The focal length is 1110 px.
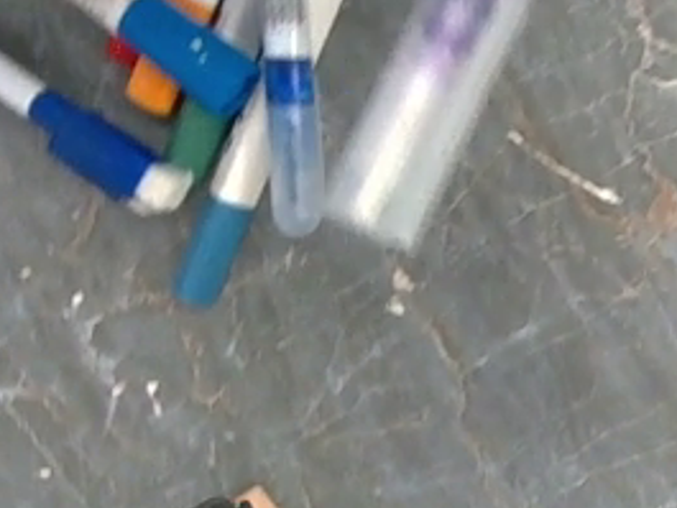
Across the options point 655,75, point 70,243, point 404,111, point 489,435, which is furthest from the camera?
point 70,243

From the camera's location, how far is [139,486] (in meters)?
0.332

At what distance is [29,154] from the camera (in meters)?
0.326

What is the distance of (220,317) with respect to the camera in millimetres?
319

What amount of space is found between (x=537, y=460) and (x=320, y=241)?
84 millimetres

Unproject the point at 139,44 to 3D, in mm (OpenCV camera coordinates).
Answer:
(-45, -49, 287)

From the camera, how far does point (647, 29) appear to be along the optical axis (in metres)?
0.278

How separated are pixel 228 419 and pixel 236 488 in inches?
0.81

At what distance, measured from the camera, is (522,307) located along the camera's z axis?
29.6 centimetres

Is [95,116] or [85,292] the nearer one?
[95,116]

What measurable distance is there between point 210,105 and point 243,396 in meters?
0.083

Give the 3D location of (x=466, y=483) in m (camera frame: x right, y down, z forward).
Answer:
(0.036, 0.064, 0.307)

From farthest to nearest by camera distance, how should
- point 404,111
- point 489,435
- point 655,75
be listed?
point 489,435, point 655,75, point 404,111

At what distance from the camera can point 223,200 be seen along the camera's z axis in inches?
11.91

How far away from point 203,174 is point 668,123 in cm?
12.2

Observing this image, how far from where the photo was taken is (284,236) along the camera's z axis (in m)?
0.311

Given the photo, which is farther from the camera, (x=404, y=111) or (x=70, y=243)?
(x=70, y=243)

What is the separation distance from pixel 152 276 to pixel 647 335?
13.6 centimetres

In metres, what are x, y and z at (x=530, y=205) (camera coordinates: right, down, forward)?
(0.051, -0.013, 0.292)

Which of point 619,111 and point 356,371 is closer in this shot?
point 619,111

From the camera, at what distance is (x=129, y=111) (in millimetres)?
317

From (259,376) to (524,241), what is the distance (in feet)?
0.275

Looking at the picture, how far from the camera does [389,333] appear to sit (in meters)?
0.307
